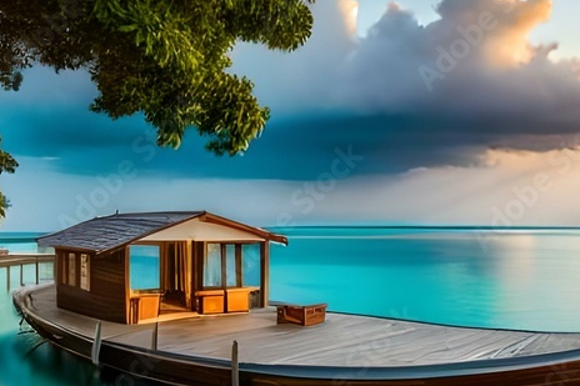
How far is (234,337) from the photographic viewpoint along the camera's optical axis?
11.5 metres

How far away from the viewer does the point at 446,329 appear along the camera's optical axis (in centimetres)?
1087

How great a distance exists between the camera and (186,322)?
42.7 ft

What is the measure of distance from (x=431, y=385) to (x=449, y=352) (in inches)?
54.6

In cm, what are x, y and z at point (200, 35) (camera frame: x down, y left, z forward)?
(-253, 134, 1016)

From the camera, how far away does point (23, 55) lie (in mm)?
15128

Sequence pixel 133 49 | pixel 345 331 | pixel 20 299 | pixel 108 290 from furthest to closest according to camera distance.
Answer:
pixel 20 299 → pixel 108 290 → pixel 345 331 → pixel 133 49

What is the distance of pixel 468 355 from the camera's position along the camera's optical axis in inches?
344

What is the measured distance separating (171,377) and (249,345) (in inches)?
54.4

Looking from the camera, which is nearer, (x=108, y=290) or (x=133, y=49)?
(x=133, y=49)

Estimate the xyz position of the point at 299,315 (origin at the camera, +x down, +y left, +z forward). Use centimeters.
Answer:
(255, -27, 1230)

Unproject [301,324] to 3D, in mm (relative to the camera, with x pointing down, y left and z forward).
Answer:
(2721, -317, 12238)

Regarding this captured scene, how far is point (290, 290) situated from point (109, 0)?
2569 centimetres

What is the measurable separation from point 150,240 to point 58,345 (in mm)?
3857

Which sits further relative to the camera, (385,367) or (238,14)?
(238,14)

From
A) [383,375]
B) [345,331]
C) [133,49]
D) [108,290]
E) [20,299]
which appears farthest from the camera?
[20,299]

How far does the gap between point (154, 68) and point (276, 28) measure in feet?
7.69

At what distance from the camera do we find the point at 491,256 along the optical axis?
6011 centimetres

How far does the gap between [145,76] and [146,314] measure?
543 cm

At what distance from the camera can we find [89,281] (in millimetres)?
14734

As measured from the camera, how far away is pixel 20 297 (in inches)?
753

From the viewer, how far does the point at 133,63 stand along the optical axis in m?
10.4

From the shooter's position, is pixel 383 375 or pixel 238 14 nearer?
pixel 383 375
